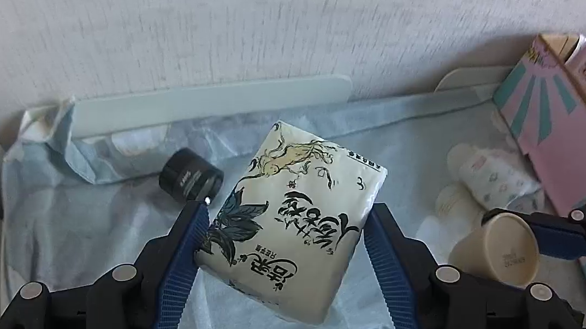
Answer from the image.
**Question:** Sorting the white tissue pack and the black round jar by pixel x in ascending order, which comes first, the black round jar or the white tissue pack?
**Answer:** the black round jar

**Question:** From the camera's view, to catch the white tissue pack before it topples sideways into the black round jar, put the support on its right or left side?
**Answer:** left

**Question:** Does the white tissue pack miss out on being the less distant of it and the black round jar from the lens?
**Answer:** no

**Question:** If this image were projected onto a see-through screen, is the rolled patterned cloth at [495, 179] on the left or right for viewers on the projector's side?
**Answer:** right

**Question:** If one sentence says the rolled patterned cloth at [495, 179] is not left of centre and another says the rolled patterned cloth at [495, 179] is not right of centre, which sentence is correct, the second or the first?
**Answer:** the first

